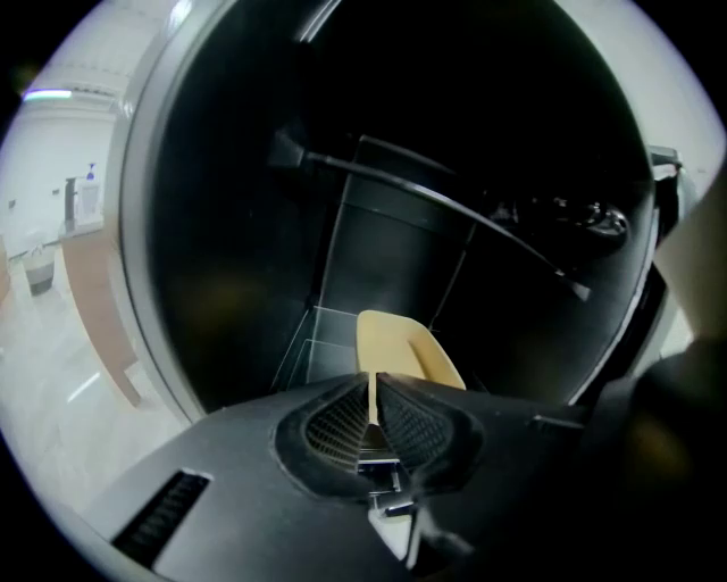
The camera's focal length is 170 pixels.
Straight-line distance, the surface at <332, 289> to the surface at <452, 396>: 13 in.
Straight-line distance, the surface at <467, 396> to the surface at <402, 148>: 15 in.
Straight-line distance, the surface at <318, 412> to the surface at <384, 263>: 13 in.
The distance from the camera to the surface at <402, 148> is 11 in.
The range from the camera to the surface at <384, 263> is 14 in.
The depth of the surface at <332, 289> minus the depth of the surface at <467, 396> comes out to 12 in.
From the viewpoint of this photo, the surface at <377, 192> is 12 in away.
